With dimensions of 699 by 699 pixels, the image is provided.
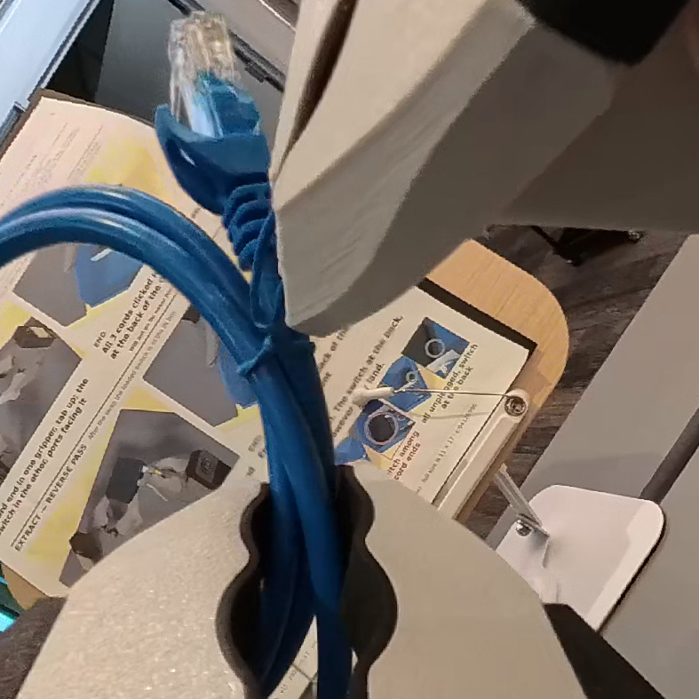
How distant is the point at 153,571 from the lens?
0.093 m

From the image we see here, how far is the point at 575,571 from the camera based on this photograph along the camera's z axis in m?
0.489

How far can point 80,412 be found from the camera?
0.442 metres

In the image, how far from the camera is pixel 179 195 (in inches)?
18.91

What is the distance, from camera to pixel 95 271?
476mm
